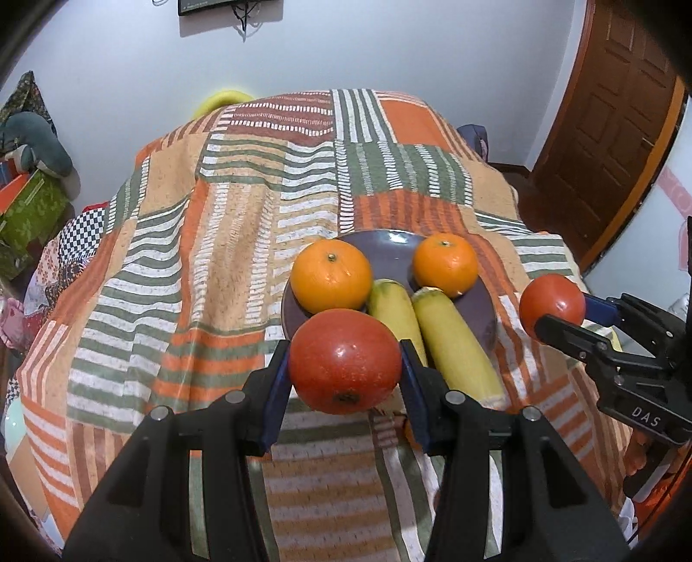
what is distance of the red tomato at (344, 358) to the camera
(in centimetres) 9.0 cm
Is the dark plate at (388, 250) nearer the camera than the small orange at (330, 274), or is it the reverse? The small orange
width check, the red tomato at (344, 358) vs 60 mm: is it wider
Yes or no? No
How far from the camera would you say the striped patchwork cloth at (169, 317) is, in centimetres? 21.4 cm
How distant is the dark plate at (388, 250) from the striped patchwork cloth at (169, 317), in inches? 9.2 in
